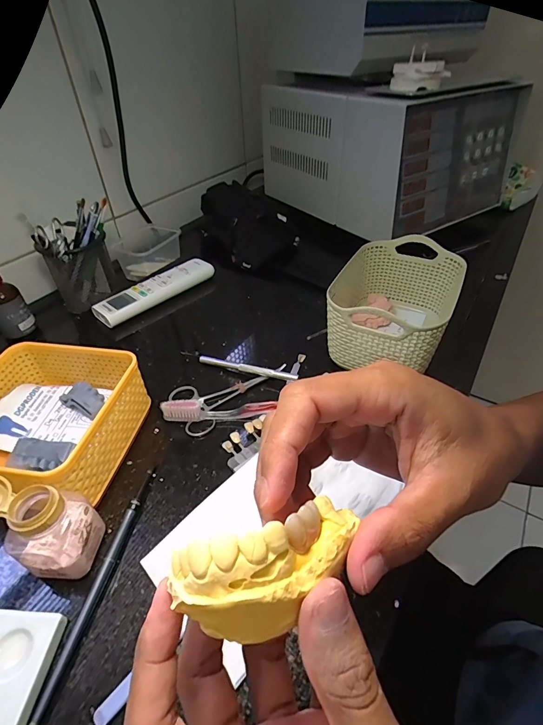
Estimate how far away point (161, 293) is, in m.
0.508
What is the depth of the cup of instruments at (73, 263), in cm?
51.3
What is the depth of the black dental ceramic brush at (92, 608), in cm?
25.8
